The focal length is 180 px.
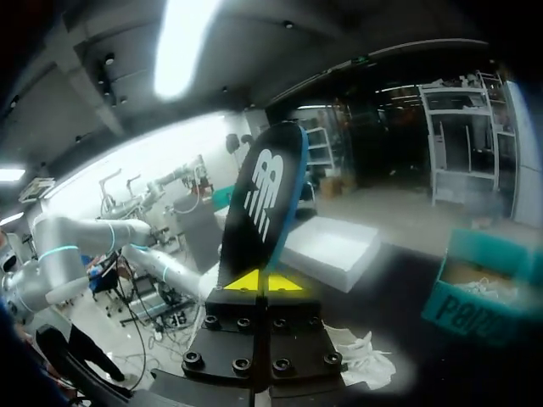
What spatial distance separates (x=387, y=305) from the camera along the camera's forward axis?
389mm

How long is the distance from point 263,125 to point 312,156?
196.0 cm

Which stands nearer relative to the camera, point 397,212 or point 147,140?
point 397,212

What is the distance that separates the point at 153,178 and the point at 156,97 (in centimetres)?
322.0

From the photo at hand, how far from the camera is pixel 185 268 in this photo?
53.0cm

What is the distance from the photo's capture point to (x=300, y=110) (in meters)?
4.31

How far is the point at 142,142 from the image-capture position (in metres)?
3.36

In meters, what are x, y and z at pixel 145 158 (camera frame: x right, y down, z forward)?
(-2.845, -1.090, 3.439)

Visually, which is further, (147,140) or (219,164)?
(219,164)

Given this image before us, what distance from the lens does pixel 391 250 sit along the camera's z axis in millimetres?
604

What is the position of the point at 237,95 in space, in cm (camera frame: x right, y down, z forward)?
(-83.7, -314.9, 445.2)

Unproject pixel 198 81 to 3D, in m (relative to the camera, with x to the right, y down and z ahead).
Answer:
(-1.512, -2.726, 3.098)

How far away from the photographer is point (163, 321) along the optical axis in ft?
4.49

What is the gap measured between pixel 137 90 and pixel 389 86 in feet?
16.39

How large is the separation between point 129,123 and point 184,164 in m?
3.55

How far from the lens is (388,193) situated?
2736 mm

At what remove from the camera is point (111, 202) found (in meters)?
1.26

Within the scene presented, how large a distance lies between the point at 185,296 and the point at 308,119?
4.64m

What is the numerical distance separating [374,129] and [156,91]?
4.82 metres

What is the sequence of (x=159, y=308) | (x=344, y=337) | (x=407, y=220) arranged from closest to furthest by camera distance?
(x=344, y=337)
(x=159, y=308)
(x=407, y=220)

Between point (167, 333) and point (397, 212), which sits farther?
point (397, 212)

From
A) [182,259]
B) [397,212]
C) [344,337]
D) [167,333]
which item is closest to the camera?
[344,337]

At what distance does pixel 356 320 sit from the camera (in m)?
0.40
